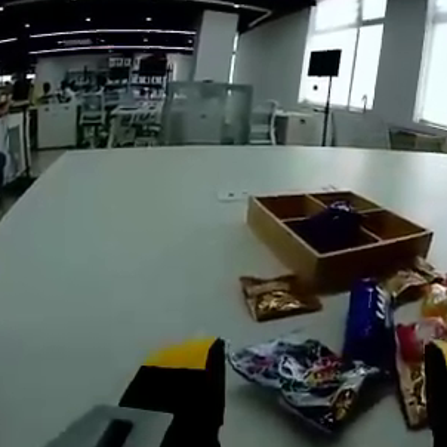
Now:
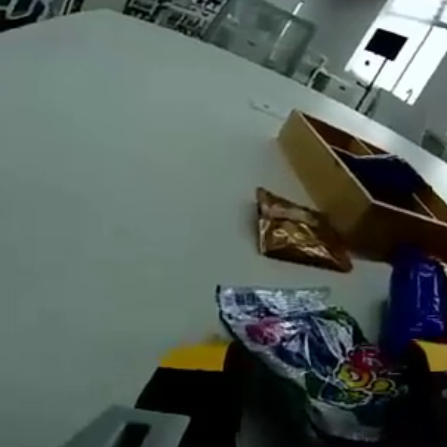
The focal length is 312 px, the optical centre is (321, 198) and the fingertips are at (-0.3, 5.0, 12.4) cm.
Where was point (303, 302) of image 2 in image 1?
[282, 344]
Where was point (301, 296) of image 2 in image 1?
[281, 341]
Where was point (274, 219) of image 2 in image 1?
[257, 296]
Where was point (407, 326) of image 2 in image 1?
[355, 335]
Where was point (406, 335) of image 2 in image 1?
[354, 340]
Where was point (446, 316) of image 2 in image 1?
[374, 323]
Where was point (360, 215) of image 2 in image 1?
[315, 268]
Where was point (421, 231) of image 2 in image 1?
[373, 255]
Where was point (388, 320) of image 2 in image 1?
[347, 335]
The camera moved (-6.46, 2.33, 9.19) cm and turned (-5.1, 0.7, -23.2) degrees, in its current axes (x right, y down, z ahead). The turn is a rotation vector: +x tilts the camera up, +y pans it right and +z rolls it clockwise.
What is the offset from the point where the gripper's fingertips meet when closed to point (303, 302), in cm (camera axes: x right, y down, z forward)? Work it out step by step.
Match in image 1: (282, 344)
Lens distortion: too large to triangulate
Depth by eye ≈ 13.6 cm
Right of the camera ≈ -0.8 cm
Down from the camera ≈ 4.7 cm
From the fingertips = (right, down, depth) − fingertips = (-0.8, 4.7, 13.6) − (-0.3, 5.0, 12.4) = (-0.5, -0.3, 1.2) cm
Between the fingers? maybe
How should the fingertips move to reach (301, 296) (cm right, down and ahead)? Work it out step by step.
Match in image 1: (281, 341)
Lens distortion: too large to triangulate
Depth by eye ≈ 14.0 cm
Right of the camera ≈ -0.9 cm
Down from the camera ≈ 4.6 cm
From the fingertips = (right, down, depth) − fingertips = (-0.9, 4.6, 14.0) − (-0.3, 5.0, 12.4) = (-0.6, -0.4, 1.6) cm
Between the fingers? no
